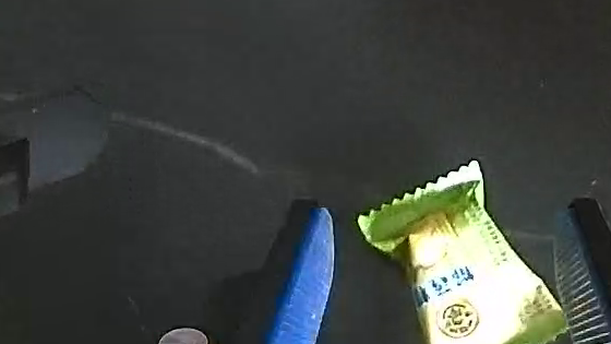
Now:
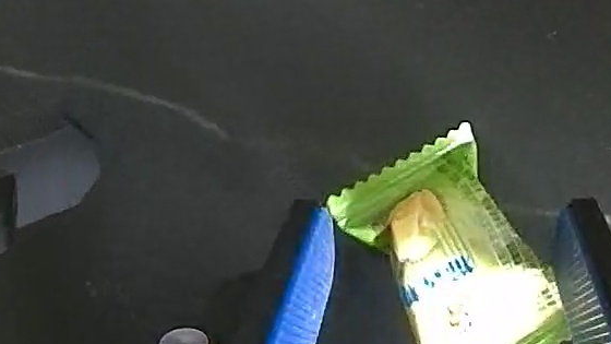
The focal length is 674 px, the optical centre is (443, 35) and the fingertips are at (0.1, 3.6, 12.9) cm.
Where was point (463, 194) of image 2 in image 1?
[470, 217]
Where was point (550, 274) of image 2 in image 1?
[539, 282]
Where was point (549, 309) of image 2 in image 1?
[541, 315]
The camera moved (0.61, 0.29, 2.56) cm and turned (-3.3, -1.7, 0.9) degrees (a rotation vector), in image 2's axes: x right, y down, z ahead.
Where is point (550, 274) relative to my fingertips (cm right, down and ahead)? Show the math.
In image 1: (539, 282)
Lens distortion: too large to triangulate
Depth by eye ≈ 11.7 cm
Right of the camera ≈ 2.0 cm
Down from the camera ≈ 4.4 cm
From the fingertips = (right, down, depth) - fingertips = (2.0, 4.4, 11.7) - (0.1, 3.6, 12.9) = (1.9, 0.8, -1.2) cm
Between the fingers? yes
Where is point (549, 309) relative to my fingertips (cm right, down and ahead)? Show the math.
In image 1: (541, 315)
Lens distortion: too large to triangulate
Depth by eye ≈ 11.3 cm
Right of the camera ≈ 1.9 cm
Down from the camera ≈ 4.9 cm
From the fingertips = (right, down, depth) - fingertips = (1.9, 4.9, 11.3) - (0.1, 3.6, 12.9) = (1.8, 1.3, -1.6) cm
Between the fingers? yes
